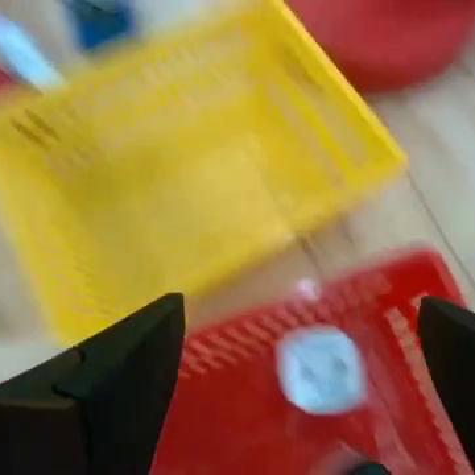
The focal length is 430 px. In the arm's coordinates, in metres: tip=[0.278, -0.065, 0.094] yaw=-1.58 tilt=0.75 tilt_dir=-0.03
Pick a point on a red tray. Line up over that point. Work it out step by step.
Red tray: at (238, 430)
Going straight down, the gripper lands at: (283, 360)
Error right in the picture ~ -0.021 m
Error up in the picture ~ -0.031 m
Picture right, in the arm's axes = (cos(yaw), sin(yaw)) = (cos(-1.58), sin(-1.58)) = (-0.009, -1.000)
Picture up, in the arm's axes = (-sin(yaw), cos(yaw)) = (1.000, -0.009)
Move = error right * picture right + error up * picture up = -0.021 * (-0.009, -1.000) + (-0.031) * (1.000, -0.009) = (-0.031, 0.021) m
Target = tip + move = (0.278, -0.065) + (-0.031, 0.021) = (0.247, -0.044) m
Distance to move = sqrt((-0.031)**2 + 0.021**2) = 0.037 m
Already lined up (within 0.02 m)? 0.037 >= 0.02, so no
